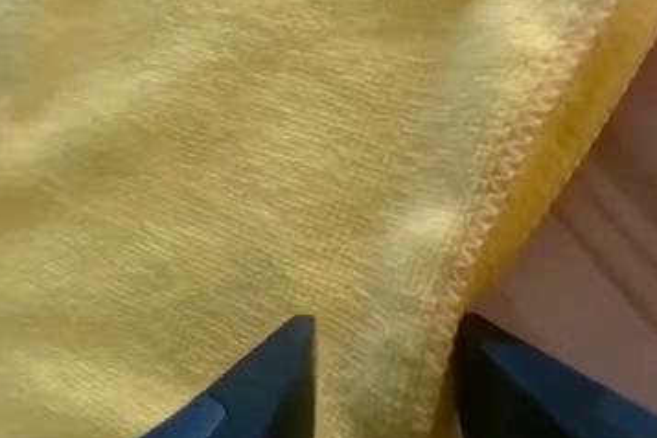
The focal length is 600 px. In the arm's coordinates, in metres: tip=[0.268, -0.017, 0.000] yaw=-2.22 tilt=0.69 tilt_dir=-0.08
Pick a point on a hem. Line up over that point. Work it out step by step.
Hem: pixel (442, 339)
Spot straight below the gripper: (395, 339)
Gap right in the image ≈ 0.009 m
Gap up in the image ≈ -0.001 m
Image right, in the arm's axes = (cos(yaw), sin(yaw)) = (cos(-2.22), sin(-2.22)) = (-0.605, -0.797)
Image up, in the arm's axes = (-sin(yaw), cos(yaw)) = (0.797, -0.605)
Move = gap right * image right + gap up * image up = 0.009 * (-0.605, -0.797) + (-0.001) * (0.797, -0.605) = (-0.006, -0.007) m
Goal = tip + move = (0.268, -0.017) + (-0.006, -0.007) = (0.262, -0.024) m
Distance to move = sqrt((-0.006)^2 + (-0.007)^2) = 0.009 m
Lined up already (within 0.02 m)? 0.009 < 0.02, so yes
